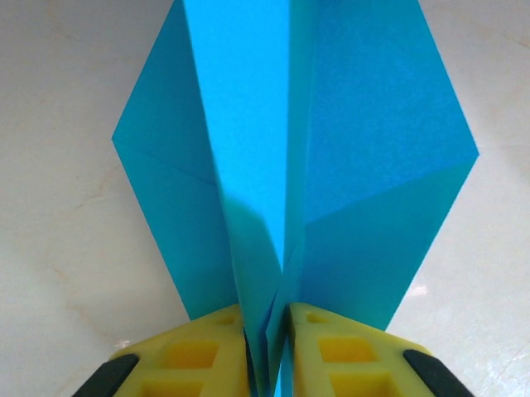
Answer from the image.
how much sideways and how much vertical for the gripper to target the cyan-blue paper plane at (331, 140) Translate 2 cm right and 5 cm up.
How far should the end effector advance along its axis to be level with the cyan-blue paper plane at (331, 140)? Roughly 2 cm ahead of the tips.
